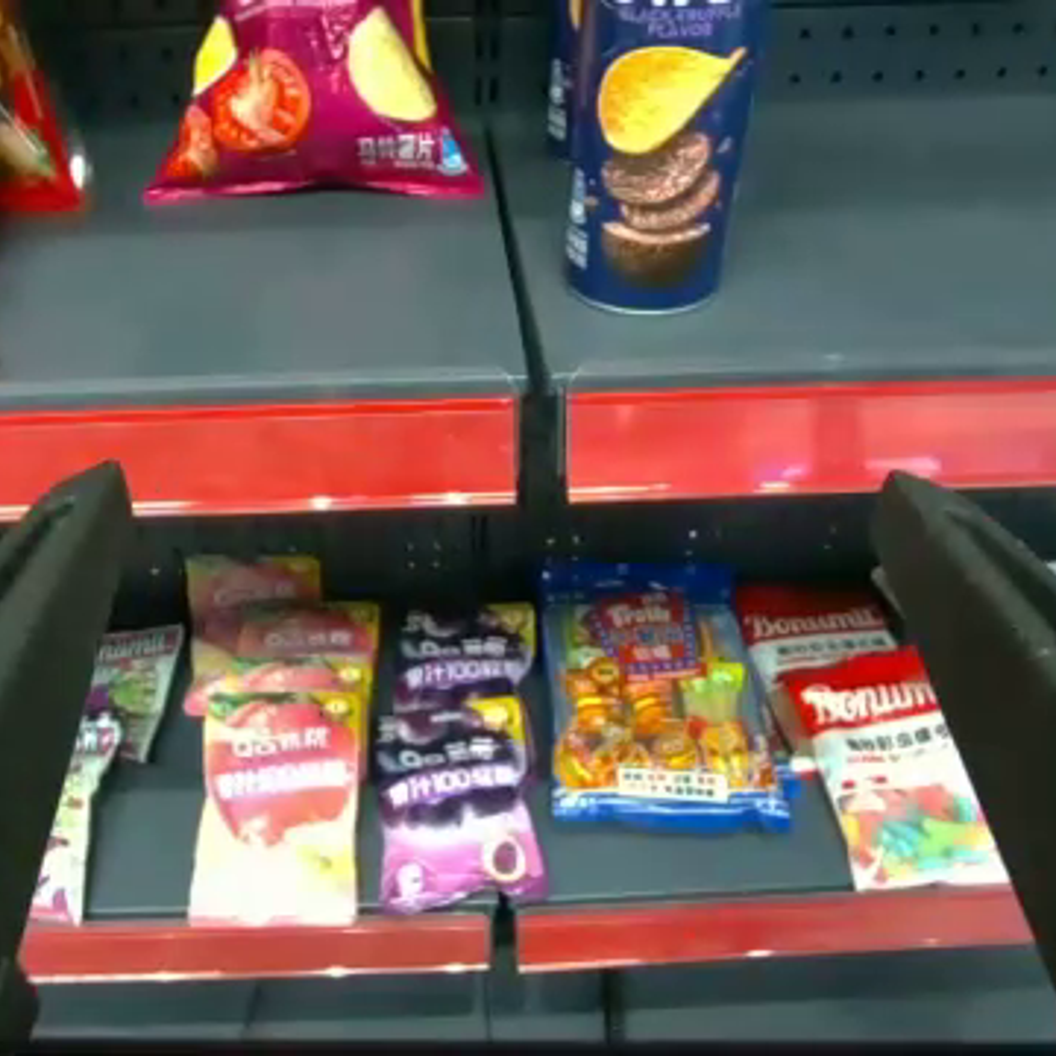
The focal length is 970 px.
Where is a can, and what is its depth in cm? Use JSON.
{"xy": [661, 60], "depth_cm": 33.2}
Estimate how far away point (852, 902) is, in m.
0.643
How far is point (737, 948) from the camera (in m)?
0.651
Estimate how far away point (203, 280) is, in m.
0.419
